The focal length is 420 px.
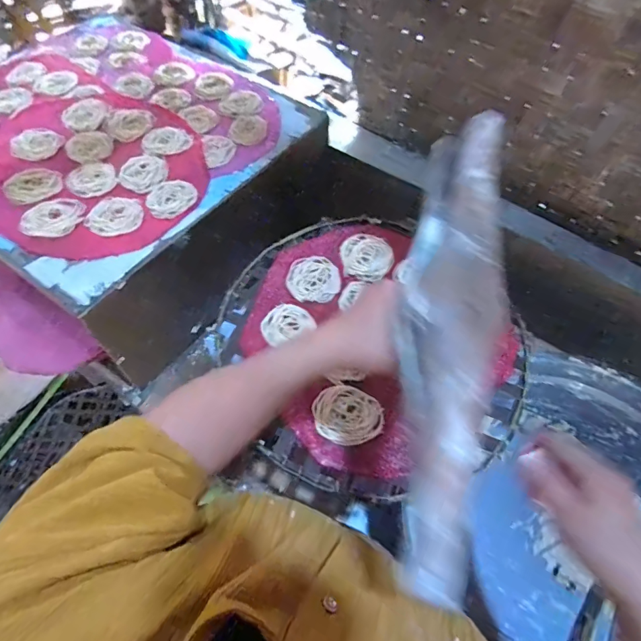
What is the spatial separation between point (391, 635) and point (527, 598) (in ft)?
1.330

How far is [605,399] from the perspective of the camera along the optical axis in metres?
0.590

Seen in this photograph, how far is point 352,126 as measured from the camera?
95.2cm

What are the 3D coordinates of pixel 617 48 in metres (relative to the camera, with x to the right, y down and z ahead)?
(0.400, -0.367, 0.579)

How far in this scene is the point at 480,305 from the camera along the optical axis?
27.4cm

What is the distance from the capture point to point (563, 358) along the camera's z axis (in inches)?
22.72

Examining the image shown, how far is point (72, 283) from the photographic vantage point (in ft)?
1.733

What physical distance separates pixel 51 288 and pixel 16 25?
0.872m

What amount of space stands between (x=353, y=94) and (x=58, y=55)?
0.596 meters

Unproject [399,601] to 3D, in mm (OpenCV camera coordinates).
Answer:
(58, 207, 310)

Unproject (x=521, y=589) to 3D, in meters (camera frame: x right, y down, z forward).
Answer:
(0.271, 0.363, 0.569)

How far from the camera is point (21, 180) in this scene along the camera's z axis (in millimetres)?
611

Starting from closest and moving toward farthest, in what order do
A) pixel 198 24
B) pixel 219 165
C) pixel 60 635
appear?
pixel 60 635 < pixel 219 165 < pixel 198 24

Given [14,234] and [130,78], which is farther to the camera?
[130,78]

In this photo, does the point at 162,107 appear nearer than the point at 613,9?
No

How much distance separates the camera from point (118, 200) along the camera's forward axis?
603 millimetres

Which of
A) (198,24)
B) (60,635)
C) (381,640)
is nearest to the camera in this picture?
(60,635)

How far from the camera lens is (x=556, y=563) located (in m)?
0.582

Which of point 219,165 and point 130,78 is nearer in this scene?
point 219,165

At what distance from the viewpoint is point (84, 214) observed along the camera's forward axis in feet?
1.919

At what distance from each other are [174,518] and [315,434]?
21.3cm

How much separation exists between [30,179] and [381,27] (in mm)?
660

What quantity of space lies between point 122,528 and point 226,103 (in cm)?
71.1
